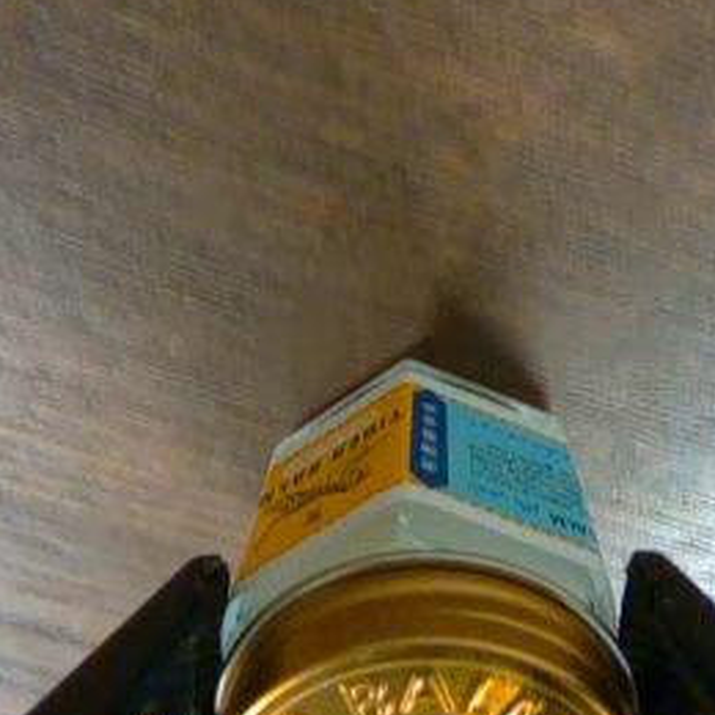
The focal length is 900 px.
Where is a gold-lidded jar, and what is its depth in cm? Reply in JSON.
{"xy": [424, 669], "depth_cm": 7.0}
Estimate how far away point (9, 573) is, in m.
0.13
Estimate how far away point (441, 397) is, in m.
0.11
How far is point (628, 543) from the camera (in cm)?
13.1
